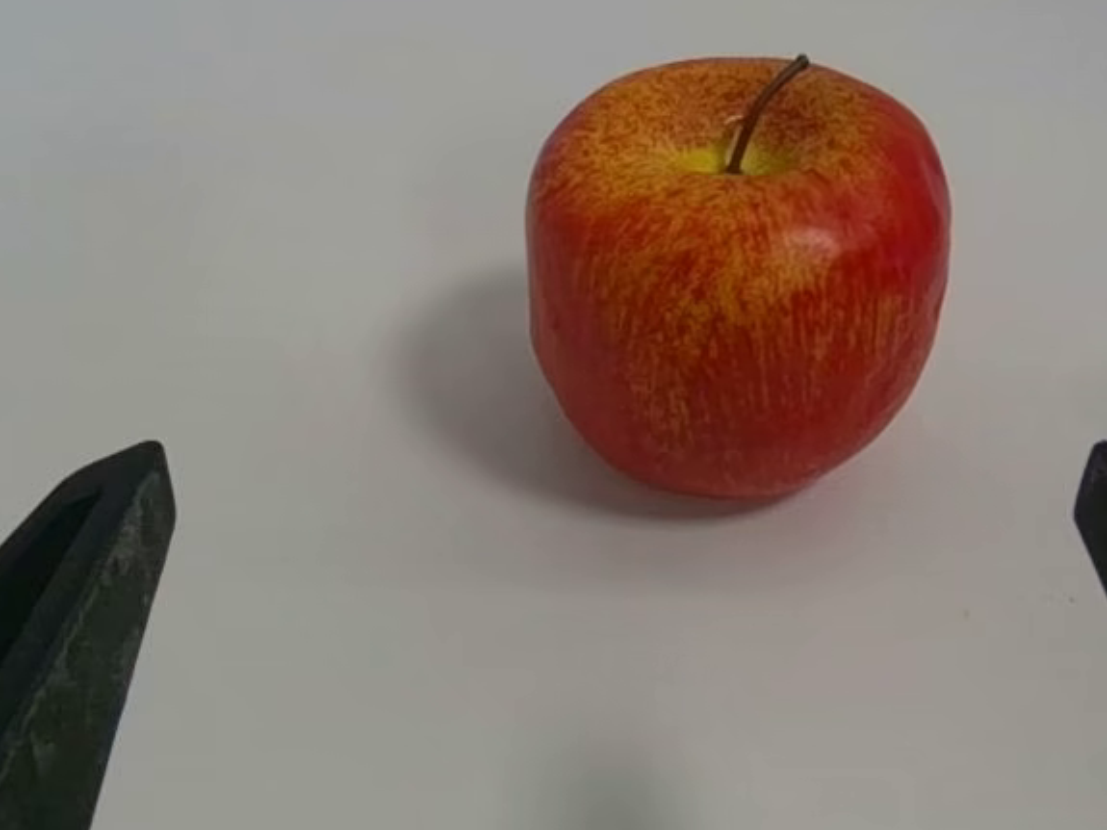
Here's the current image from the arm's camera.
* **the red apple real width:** 2.8 in
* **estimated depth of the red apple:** 7.8 in
